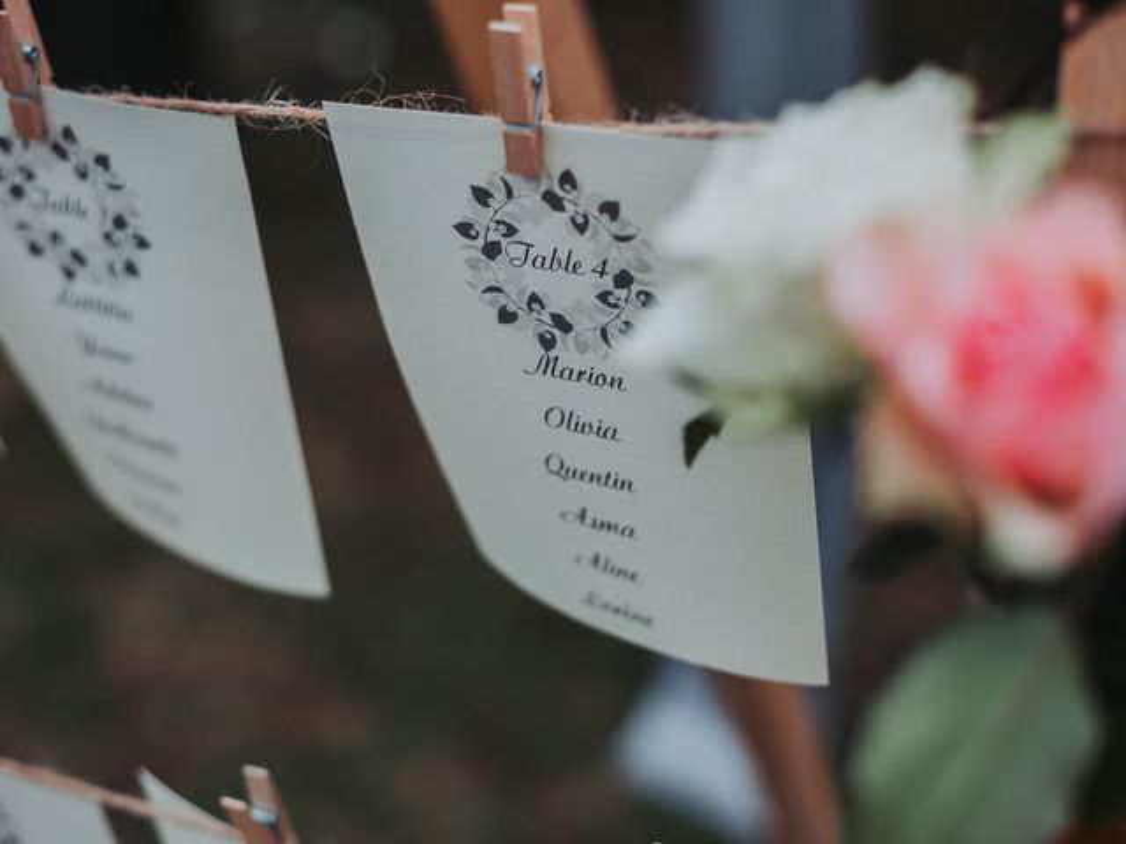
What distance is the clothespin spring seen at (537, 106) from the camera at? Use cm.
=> 42.8
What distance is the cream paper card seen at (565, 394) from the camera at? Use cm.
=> 46.8
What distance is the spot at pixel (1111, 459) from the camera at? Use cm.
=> 30.4
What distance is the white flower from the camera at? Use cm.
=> 32.2
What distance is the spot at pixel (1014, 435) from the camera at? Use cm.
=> 30.9
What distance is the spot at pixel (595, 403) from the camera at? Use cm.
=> 46.4
